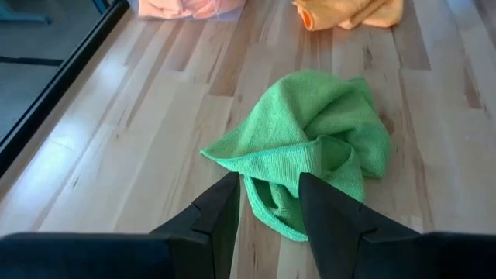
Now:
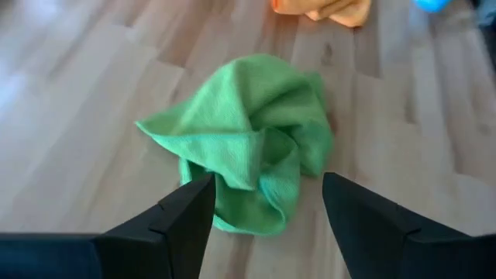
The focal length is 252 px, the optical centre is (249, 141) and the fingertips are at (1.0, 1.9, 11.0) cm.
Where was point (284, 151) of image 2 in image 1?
[342, 156]
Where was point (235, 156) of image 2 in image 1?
[295, 167]
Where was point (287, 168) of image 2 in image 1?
[349, 172]
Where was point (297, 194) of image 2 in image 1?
[362, 196]
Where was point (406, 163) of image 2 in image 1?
[481, 151]
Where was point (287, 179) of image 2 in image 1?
[350, 183]
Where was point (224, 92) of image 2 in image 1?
[275, 110]
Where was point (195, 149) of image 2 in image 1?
[257, 166]
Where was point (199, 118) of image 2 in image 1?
[256, 138]
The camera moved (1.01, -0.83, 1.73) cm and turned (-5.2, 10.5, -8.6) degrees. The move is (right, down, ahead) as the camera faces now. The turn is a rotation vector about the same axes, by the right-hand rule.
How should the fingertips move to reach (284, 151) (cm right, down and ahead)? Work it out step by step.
In image 1: (342, 156)
Lens distortion: small
Without the rotation = (342, 156) rotated by (5.2, -10.5, 8.6) degrees = (291, 143)
Disparity in y = 143 - 151 = -8 px, too small to triangulate
Estimated depth ≈ 25.5 cm
Right of the camera = (x - centre x) · depth / focal length = (284 - 249) · 25.5 / 252 = 3.5 cm
Down from the camera = (y - centre y) · depth / focal length = (151 - 141) · 25.5 / 252 = 1.0 cm
From the fingertips = (right, down, depth) - fingertips = (3.5, 1.0, 25.5) - (1.0, 1.9, 11.0) = (2.5, -0.9, 14.5) cm
If I closed now, would that point be between the fingertips? no
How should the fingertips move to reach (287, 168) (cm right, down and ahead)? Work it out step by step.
In image 1: (349, 172)
Lens distortion: small
Without the rotation = (349, 172) rotated by (5.2, -10.5, 8.6) degrees = (294, 158)
Disparity in y = 158 - 168 = -10 px
Pixels from centre = 158 - 141 = 17 px
Depth = (focal length · move down - pixels from centre · move ahead) / disparity = (252 · (-0.83) - 17 · 1.73) / (-10) = (-209.16 - 29.41) / (-10) = -238.57 / (-10) = 23.9 cm
Right of the camera = (x - centre x) · depth / focal length = (287 - 249) · 23.9 / 252 = 3.6 cm
Down from the camera = (y - centre y) · depth / focal length = (168 - 141) · 23.9 / 252 = 2.6 cm
From the fingertips = (right, down, depth) - fingertips = (3.6, 2.6, 23.9) - (1.0, 1.9, 11.0) = (2.6, 0.7, 12.9) cm
If I closed now, would that point be between the fingertips? no
